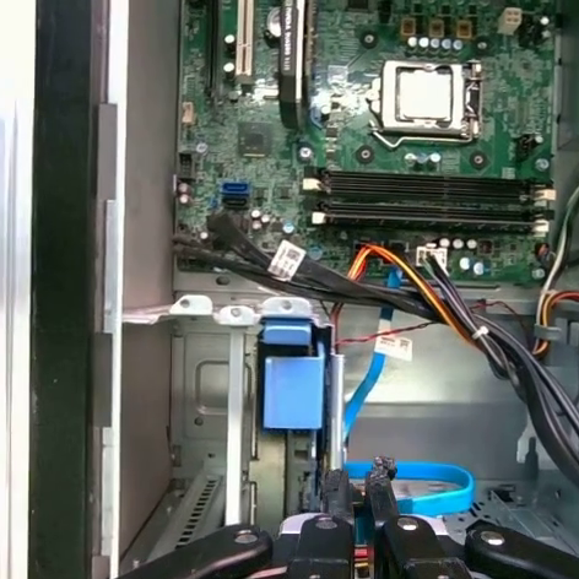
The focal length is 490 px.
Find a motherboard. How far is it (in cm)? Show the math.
Pixel: (346, 123)
Endpoints: (179, 136), (552, 142)
Size in pixels = sqrt((552 - 179)**2 + (142 - 136)**2) = 373 px
Physical size ~ 24.3 cm
Depth = focal length * physical size / size in pixels = 490 * 24.3 / 373 = 31.9 cm
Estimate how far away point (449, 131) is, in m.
0.311
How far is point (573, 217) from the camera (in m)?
0.319
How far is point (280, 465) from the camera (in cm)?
18.1
